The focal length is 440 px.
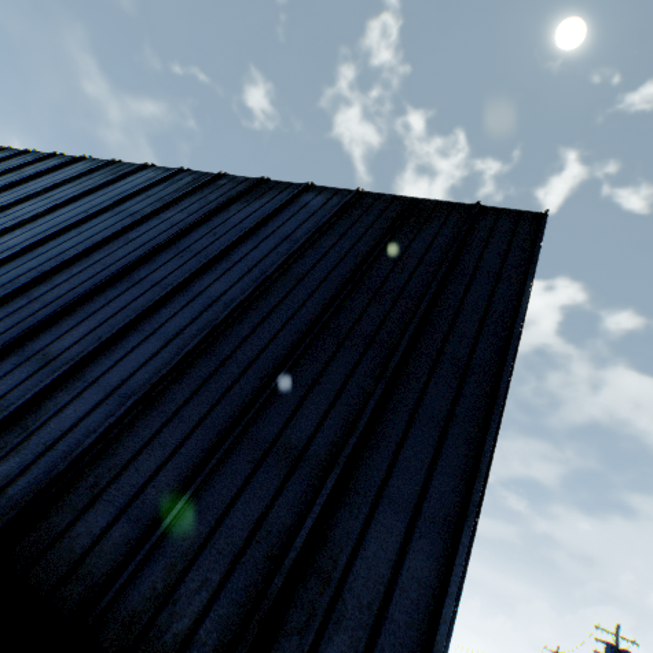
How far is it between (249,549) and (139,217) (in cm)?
851

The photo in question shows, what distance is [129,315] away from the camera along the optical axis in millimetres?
7663

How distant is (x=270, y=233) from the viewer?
956 centimetres

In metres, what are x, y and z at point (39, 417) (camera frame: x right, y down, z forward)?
(-3.79, 1.19, 6.07)

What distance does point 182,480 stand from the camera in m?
5.10

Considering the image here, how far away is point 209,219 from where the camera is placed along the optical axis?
10.4m

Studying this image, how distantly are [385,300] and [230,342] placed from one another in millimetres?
2599

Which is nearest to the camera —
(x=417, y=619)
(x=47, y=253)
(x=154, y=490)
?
(x=417, y=619)

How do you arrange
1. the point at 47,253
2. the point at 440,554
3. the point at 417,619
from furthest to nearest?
1. the point at 47,253
2. the point at 440,554
3. the point at 417,619

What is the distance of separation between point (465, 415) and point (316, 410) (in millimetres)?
1844

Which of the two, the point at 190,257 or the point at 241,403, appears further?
the point at 190,257

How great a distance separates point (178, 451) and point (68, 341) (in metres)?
3.26

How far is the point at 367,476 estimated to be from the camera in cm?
489

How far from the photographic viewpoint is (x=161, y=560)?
445 cm

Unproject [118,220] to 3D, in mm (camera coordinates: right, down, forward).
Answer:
(-4992, -2572, 10754)

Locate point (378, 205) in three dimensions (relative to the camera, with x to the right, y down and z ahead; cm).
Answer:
(124, -285, 1015)

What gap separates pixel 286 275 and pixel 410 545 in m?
5.17

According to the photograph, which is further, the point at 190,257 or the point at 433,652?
the point at 190,257

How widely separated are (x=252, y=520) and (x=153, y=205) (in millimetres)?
9120

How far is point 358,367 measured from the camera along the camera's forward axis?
6171 mm

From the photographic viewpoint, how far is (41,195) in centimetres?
1251

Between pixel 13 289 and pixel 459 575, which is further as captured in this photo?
pixel 13 289

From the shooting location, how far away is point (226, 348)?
22.2 feet
